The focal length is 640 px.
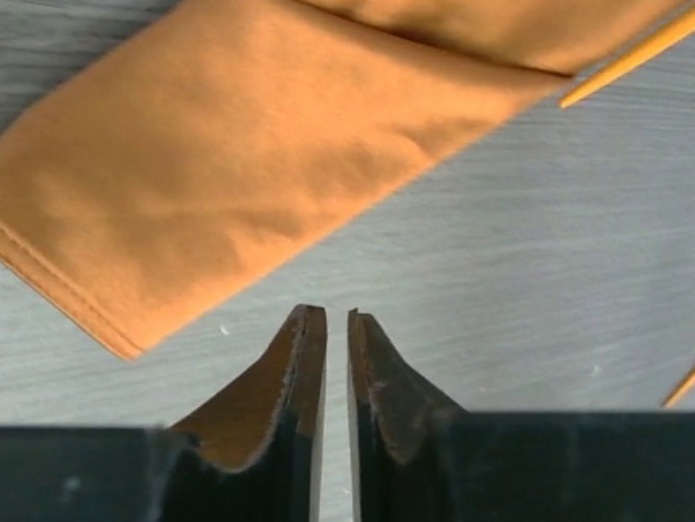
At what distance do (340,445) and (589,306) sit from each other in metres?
0.172

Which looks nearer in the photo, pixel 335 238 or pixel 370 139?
pixel 370 139

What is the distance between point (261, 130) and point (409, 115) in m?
0.053

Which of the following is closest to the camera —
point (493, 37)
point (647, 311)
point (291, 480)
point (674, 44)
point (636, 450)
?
point (636, 450)

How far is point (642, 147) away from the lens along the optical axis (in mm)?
324

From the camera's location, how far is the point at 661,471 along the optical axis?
3.3cm

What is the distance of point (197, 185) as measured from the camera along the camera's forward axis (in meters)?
0.179

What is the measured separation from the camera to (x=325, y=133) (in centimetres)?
19.2

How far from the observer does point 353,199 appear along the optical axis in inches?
8.46

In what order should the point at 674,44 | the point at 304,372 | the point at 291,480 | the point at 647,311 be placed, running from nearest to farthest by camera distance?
the point at 291,480
the point at 304,372
the point at 674,44
the point at 647,311

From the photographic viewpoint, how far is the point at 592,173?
1.025 ft

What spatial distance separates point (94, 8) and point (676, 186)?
0.323 meters

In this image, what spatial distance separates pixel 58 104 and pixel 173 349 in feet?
0.340

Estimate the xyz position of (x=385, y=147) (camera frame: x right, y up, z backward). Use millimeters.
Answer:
(13, 38, -210)

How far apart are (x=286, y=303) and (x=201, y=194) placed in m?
0.078

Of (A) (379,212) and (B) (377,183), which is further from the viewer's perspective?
(A) (379,212)

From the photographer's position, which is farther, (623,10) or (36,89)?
(623,10)

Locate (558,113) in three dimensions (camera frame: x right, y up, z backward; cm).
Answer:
(9.3, 6.5, -27.7)

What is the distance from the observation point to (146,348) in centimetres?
19.8

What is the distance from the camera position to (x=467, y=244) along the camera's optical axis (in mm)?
289

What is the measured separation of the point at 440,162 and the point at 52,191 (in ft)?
0.489

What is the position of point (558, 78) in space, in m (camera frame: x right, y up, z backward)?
(0.078, 0.068, -0.233)

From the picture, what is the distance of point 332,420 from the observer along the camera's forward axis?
0.301 m
